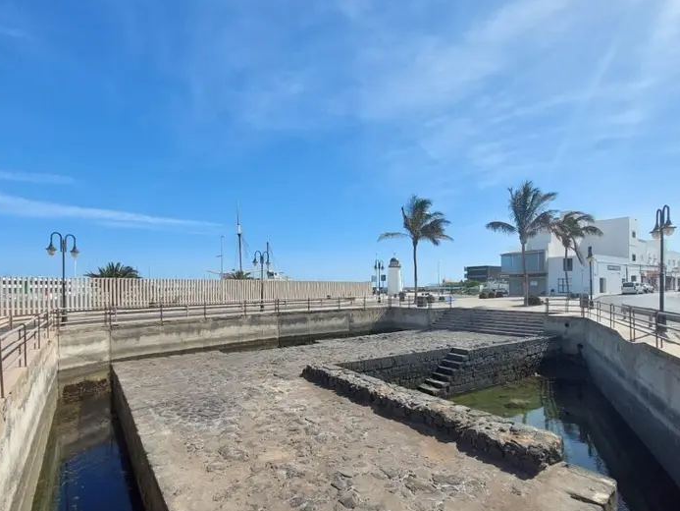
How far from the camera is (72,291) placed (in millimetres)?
22078

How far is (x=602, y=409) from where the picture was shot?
12.8m

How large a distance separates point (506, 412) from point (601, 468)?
3.88 meters

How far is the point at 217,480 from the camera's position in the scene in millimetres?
5039

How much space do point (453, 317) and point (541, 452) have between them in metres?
18.8

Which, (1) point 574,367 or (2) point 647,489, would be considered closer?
(2) point 647,489

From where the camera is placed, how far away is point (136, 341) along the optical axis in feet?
57.8

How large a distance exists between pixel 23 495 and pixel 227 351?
1421 cm

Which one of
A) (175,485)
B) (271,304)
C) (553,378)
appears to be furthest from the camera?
(271,304)

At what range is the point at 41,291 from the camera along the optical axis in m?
21.0

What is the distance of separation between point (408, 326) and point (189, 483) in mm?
22903

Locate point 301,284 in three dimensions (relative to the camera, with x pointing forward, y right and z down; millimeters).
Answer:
(32800, -3075, 2477)

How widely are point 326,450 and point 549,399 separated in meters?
10.7

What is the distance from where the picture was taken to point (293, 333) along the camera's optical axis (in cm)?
2391

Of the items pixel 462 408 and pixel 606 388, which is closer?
pixel 462 408

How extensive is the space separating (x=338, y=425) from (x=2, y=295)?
20.7m

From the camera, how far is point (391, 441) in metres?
6.52

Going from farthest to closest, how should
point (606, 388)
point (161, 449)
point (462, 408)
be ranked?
point (606, 388)
point (462, 408)
point (161, 449)

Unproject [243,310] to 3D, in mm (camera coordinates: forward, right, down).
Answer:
(23017, -5399, 3166)

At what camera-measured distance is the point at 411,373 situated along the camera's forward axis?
47.5ft

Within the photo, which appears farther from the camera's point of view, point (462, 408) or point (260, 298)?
point (260, 298)

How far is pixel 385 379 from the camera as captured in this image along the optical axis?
539 inches

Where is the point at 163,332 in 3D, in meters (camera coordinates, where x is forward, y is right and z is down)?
(18.58, -8.08, 3.61)
